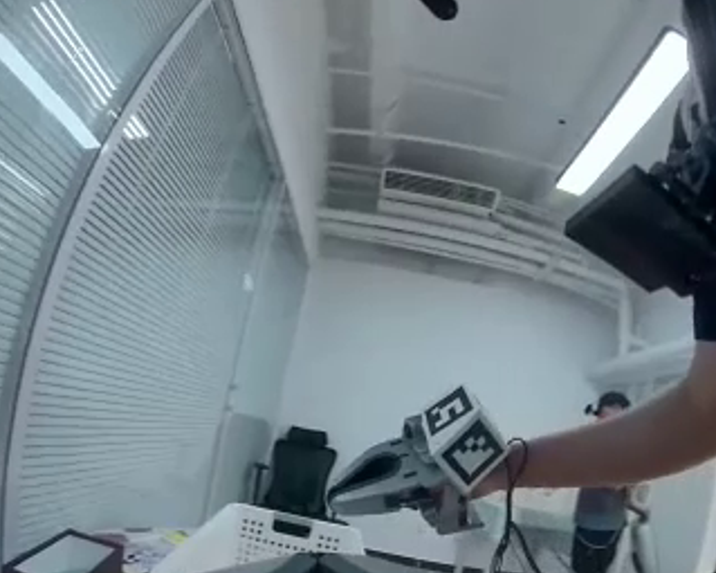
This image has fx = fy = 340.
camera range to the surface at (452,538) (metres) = 2.26
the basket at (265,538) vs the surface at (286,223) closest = basket at (265,538)
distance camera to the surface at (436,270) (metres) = 3.24
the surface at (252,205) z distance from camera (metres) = 1.60
